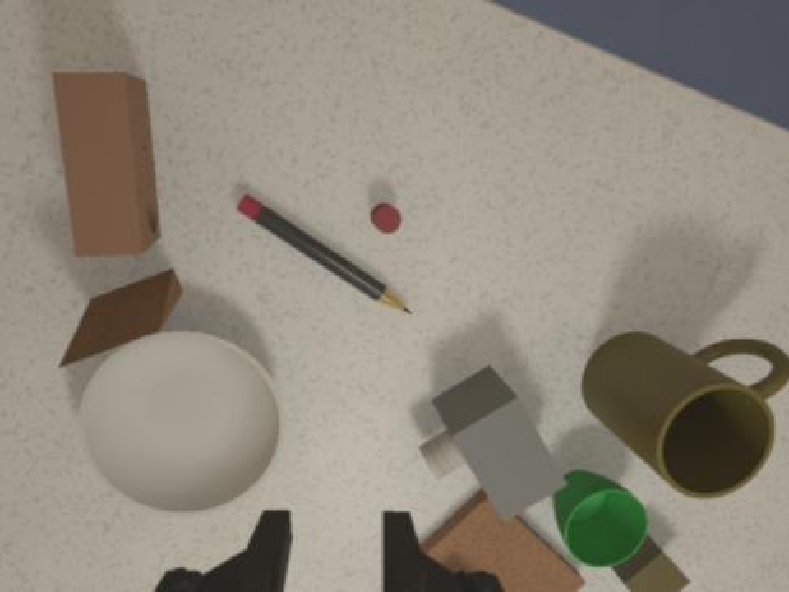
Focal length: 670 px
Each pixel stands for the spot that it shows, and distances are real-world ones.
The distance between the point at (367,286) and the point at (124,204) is 5.5 in.
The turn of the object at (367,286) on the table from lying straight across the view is 36°.
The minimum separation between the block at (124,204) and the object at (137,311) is 0.7 in.
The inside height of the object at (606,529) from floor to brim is 1.5 in.
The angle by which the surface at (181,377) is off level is 0°.
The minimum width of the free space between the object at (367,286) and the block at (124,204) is 1.7 in.
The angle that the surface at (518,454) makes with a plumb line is 90°.
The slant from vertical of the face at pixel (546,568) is 90°.
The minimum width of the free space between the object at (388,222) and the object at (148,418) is 3.9 in.
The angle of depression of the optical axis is 73°.
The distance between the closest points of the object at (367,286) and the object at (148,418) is 2.5 in.
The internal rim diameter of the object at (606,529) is 2.0 in.
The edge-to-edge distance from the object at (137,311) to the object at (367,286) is 2.0 in.
